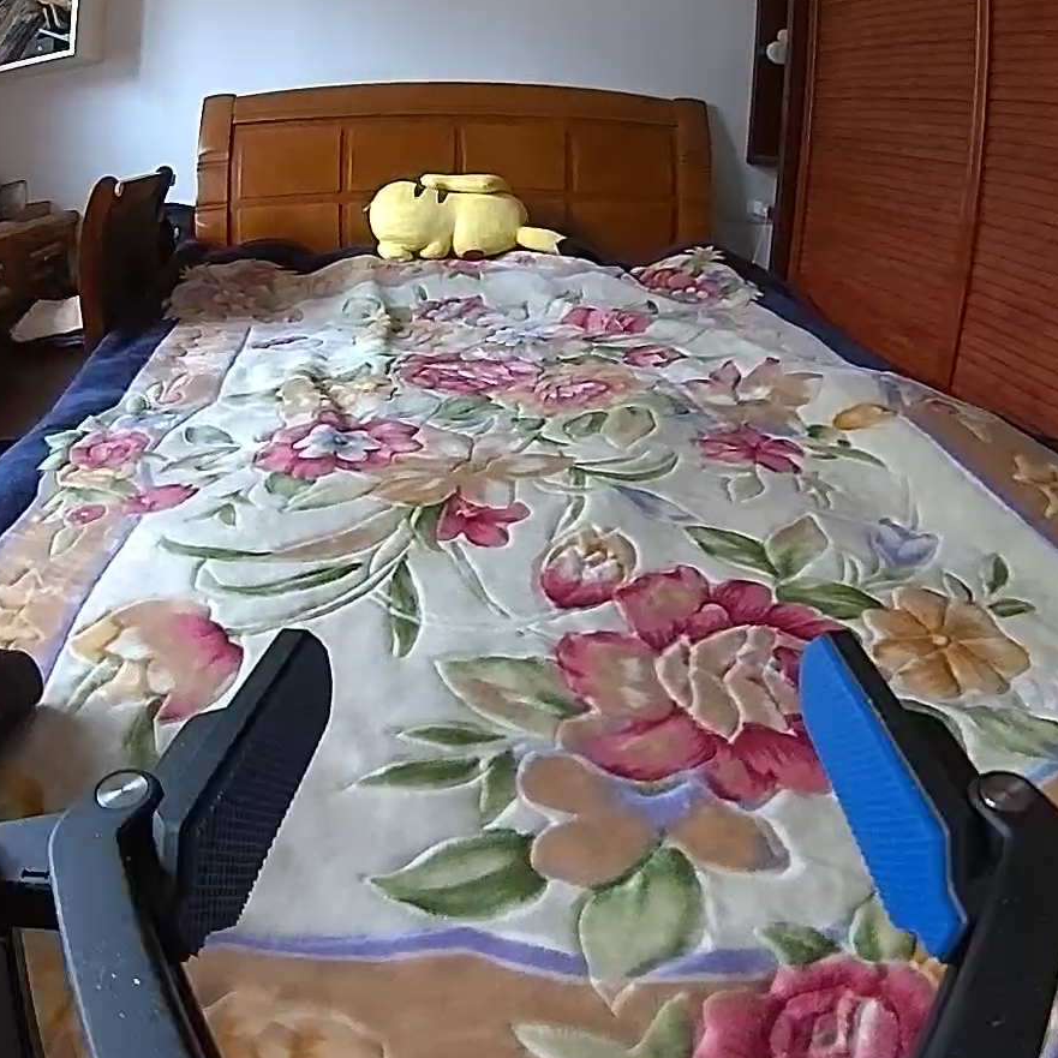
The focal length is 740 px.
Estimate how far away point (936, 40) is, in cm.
113.5
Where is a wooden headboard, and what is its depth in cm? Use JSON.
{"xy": [613, 168], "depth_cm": 200.5}
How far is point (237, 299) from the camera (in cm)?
149.6
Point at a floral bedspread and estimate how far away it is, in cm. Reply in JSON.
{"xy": [566, 933], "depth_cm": 33.4}
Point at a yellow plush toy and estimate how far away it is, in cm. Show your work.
Position in the image: (432, 217)
Edge pixels: (369, 220), (525, 211)
Size in the image = √((525 − 369)² + (220 − 211)²) = 156 px
Real size ≈ 38.3 cm
Depth = focal length × real size / size in the image = 740 × 38.3 / 156 = 181.7 cm
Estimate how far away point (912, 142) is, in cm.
126.5
